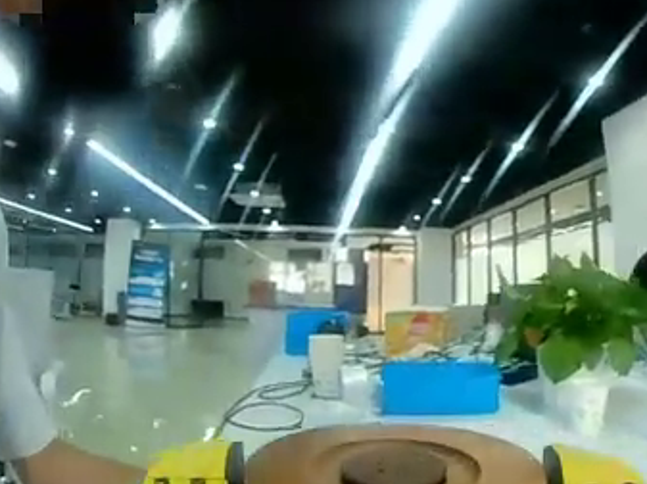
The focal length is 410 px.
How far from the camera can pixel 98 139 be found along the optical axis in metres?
4.365

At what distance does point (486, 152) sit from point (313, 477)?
4.871 metres

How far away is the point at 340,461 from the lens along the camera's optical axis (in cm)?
9.0

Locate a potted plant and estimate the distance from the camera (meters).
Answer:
(584,327), 0.606 meters

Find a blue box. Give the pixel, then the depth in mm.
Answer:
(440, 385), 689 mm

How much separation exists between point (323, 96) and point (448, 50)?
127.1cm

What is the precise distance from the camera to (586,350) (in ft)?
1.924

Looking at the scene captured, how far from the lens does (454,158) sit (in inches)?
186.39

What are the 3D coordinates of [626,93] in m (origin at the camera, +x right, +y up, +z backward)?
(2.614, 1.386, -2.735)

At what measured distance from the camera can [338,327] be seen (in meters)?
1.268

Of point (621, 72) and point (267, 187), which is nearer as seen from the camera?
point (621, 72)

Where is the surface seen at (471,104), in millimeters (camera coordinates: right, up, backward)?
(1371, 1336, -3590)

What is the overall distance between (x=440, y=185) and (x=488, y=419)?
16.471 ft

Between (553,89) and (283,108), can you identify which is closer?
(553,89)

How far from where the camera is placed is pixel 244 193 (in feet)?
18.741

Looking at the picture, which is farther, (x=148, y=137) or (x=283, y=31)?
(x=148, y=137)

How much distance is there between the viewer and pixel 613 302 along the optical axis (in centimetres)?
56.7

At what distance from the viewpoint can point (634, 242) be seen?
2.694 m

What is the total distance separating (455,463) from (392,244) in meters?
5.923
